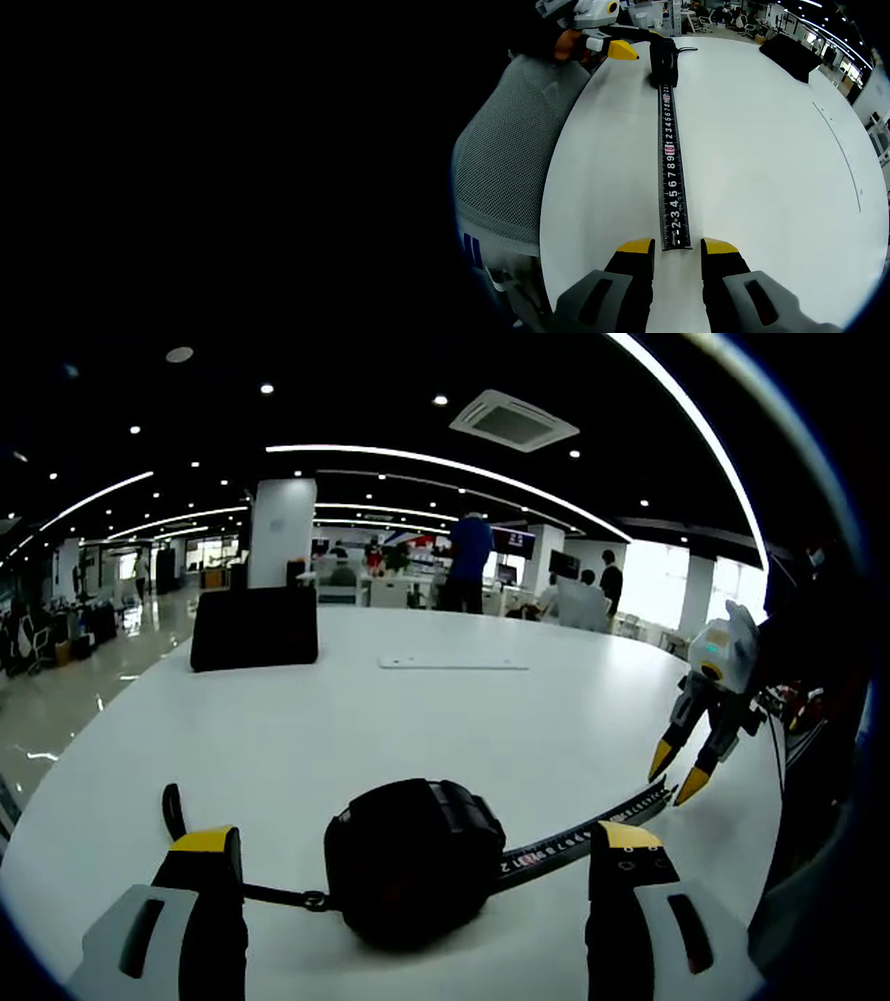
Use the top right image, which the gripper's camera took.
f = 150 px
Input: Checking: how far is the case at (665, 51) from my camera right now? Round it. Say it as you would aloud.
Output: eighteen centimetres
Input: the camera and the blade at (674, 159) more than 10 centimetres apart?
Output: yes
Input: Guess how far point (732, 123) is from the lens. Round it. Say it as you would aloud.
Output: nineteen centimetres
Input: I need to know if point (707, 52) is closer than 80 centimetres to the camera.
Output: yes
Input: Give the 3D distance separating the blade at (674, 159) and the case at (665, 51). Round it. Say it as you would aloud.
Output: eighteen centimetres
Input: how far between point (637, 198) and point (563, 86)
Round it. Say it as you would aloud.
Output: thirty-two centimetres
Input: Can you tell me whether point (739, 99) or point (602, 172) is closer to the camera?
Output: point (602, 172)
